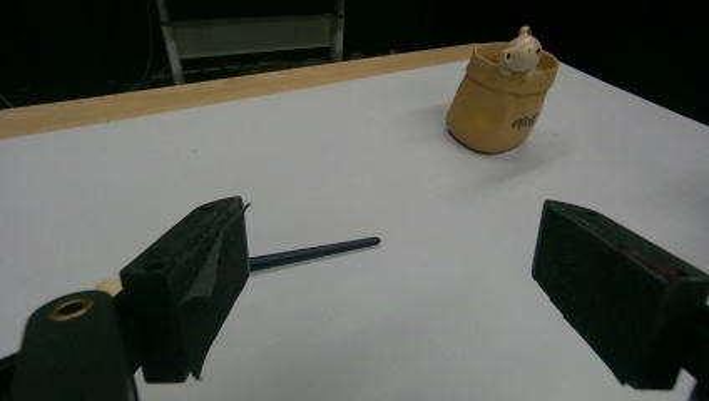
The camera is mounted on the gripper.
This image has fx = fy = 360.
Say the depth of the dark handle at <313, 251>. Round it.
9 in
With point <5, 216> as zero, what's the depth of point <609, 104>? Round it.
8 in
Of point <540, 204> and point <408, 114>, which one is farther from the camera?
point <408, 114>
